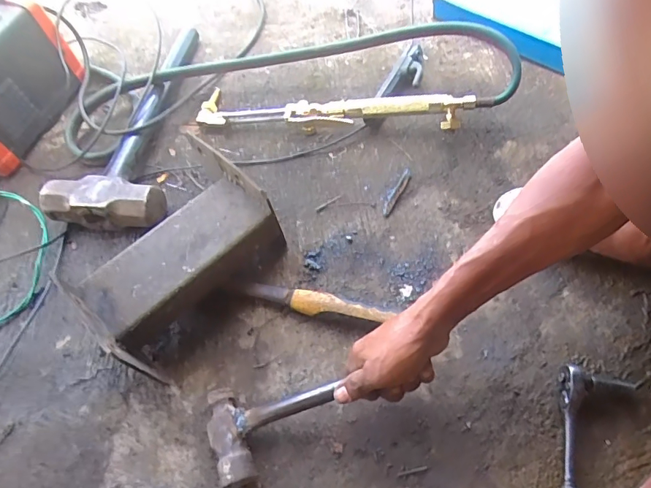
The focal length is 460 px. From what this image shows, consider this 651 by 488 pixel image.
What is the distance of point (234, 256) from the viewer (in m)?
0.569

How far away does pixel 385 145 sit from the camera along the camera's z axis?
2.308 feet

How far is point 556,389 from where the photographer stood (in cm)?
51.3

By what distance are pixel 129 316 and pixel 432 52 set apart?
24.85 inches

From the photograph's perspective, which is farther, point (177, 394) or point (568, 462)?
point (177, 394)

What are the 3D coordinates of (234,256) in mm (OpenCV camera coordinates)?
(-111, 16, 569)

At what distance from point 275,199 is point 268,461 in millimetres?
346

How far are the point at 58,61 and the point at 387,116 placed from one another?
1.764 ft

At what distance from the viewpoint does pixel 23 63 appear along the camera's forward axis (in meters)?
0.715

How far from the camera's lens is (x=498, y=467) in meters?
0.490

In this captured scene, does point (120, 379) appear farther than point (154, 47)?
No

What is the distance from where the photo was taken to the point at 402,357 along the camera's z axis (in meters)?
0.425

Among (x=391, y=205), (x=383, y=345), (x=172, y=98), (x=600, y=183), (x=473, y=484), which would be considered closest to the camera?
(x=600, y=183)

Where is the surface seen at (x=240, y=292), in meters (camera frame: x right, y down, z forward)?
(-0.111, 0.064, 0.609)

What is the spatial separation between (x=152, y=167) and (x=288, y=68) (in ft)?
0.917

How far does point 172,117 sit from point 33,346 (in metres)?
0.391

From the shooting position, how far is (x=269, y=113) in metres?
0.726

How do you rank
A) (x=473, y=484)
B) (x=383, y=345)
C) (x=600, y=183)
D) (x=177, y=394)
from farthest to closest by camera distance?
(x=177, y=394)
(x=473, y=484)
(x=383, y=345)
(x=600, y=183)

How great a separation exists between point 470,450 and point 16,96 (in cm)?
80.9

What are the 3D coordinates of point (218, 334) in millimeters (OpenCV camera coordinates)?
(-137, 116, 600)

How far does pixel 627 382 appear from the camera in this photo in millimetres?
503

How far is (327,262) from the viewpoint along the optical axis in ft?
2.048
